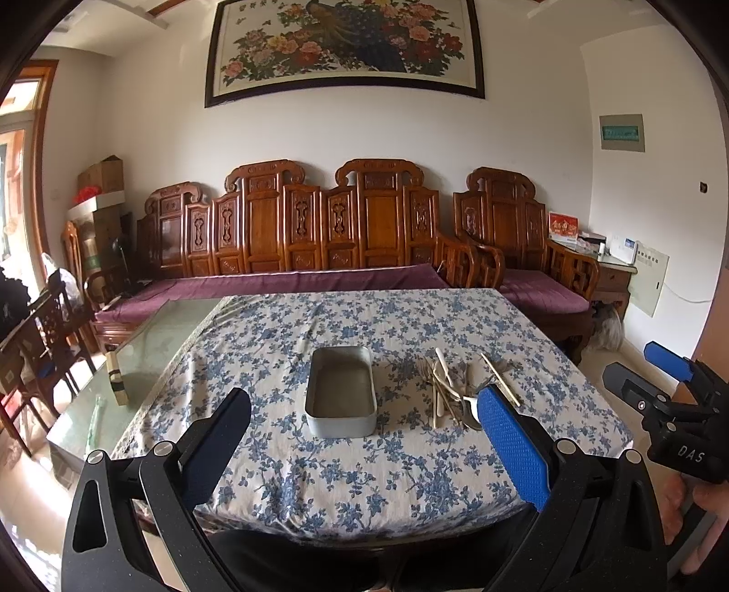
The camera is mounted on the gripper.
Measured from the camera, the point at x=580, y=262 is 1.3 m away.
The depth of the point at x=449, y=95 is 1.3 m.
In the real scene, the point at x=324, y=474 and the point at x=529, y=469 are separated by 0.4 m, point to point.
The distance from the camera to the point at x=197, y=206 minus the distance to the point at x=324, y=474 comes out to 1.1 m.
